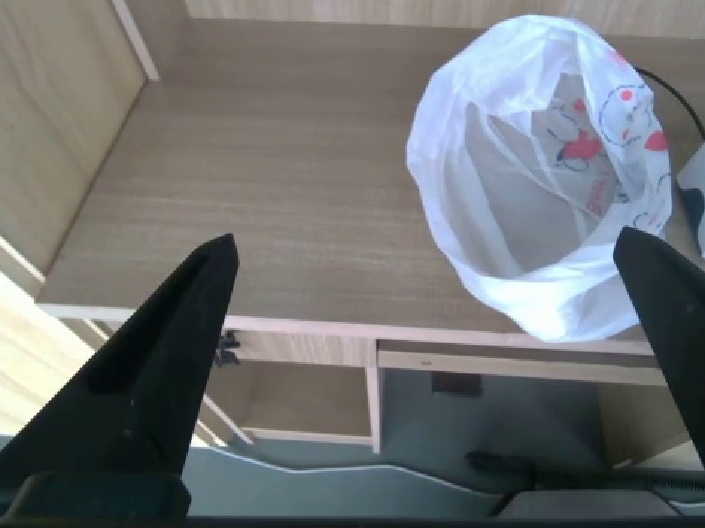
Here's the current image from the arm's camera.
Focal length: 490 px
Along the viewing direction, how far away is the bag located at (538, 161)? No need to be exact. Don't use digits.
fifty-five centimetres
teleop here, will the bag located at (538, 161) fit between the pads at 10 centimetres open?
no
